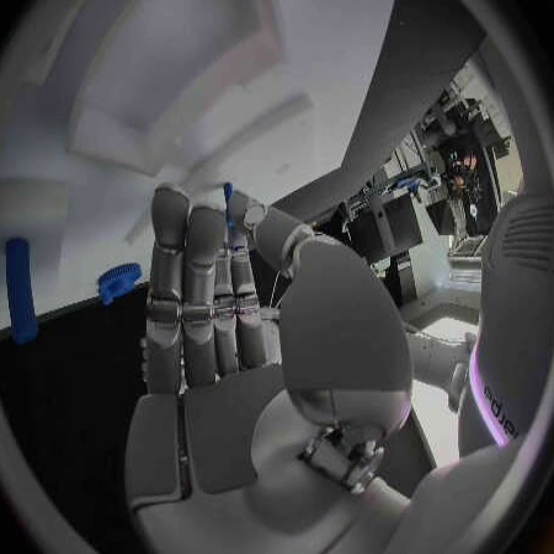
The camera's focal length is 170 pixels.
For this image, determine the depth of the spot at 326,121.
10.5 centimetres from the camera.

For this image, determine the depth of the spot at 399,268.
274.7 centimetres from the camera.

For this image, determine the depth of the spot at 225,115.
6.5 centimetres from the camera.

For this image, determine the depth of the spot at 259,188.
16.9 centimetres from the camera.

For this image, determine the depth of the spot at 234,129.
7.7 centimetres from the camera.

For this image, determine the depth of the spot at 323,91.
7.4 centimetres from the camera.

